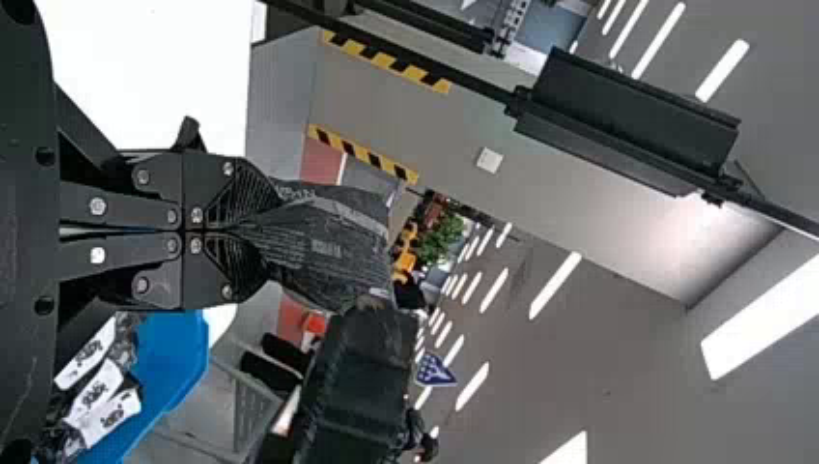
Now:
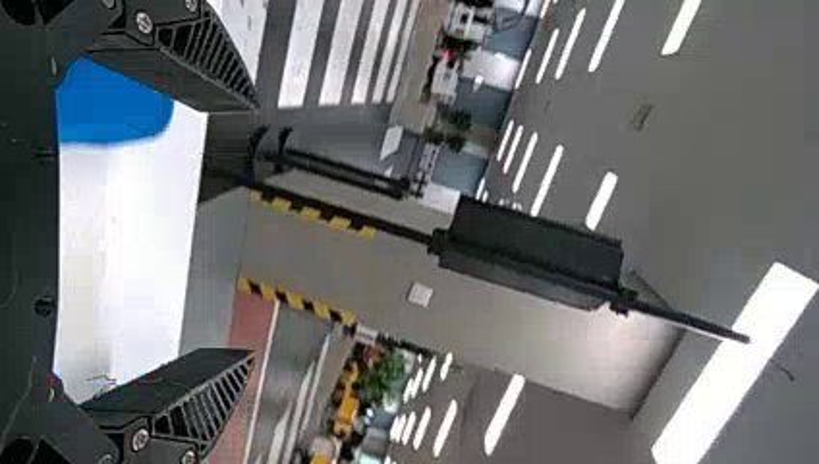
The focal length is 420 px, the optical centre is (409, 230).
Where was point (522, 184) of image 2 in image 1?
[623, 49]
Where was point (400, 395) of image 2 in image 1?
[455, 256]
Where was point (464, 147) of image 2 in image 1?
[559, 2]
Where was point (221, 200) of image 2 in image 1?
[287, 39]
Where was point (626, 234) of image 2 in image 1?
[740, 118]
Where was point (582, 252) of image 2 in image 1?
[686, 129]
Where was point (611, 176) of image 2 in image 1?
[740, 45]
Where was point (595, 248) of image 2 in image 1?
[705, 126]
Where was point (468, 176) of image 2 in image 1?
[559, 37]
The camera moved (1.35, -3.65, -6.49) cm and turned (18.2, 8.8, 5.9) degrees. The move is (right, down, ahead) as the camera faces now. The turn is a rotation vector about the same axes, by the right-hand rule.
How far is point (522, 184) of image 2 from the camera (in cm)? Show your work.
Match in image 1: (623, 49)
Lens distortion: small
Without the rotation = (623, 49) rotated by (-18.2, -8.8, -5.9) degrees = (523, 183)
Shift in x = 523 - 522 = 1 px, too small to triangulate
Depth by eye: about 786.9 cm
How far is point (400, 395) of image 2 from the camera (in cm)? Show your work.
Match in image 1: (455, 256)
Lens distortion: small
Without the rotation = (455, 256) rotated by (-18.2, -8.8, -5.9) degrees = (401, 395)
Shift in x = 401 - 400 = 1 px, too small to triangulate
Depth by eye: about 921.9 cm
